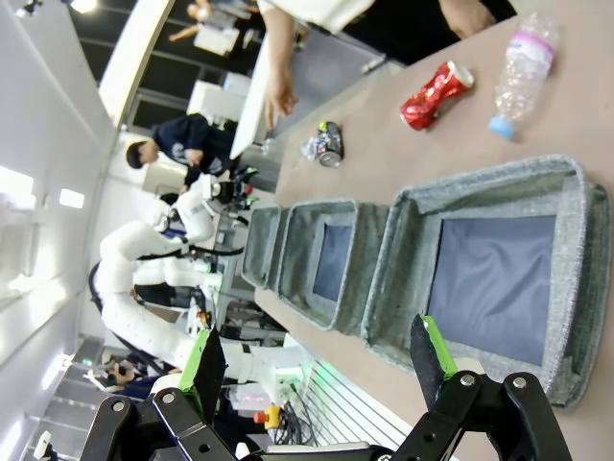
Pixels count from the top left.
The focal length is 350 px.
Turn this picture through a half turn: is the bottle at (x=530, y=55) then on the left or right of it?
left
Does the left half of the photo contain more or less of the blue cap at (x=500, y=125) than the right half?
less
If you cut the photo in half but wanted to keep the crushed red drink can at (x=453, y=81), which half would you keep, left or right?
right
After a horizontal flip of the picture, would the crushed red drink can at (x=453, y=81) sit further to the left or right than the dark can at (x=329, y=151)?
left
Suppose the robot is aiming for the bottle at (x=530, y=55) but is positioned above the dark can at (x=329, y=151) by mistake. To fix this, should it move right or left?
right
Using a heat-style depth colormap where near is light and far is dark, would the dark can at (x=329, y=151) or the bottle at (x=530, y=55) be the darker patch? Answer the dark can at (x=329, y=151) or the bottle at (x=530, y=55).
the dark can
